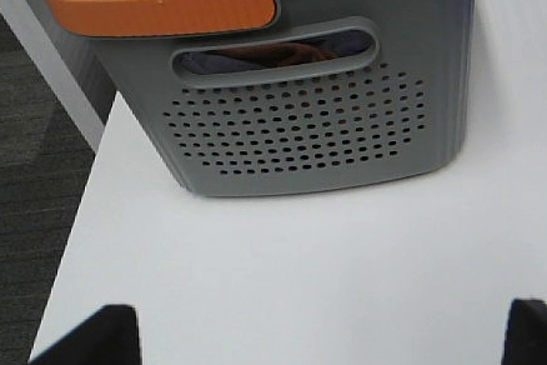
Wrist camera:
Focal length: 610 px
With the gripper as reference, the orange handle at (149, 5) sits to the left.
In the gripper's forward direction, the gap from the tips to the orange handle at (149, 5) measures 23.3 cm.
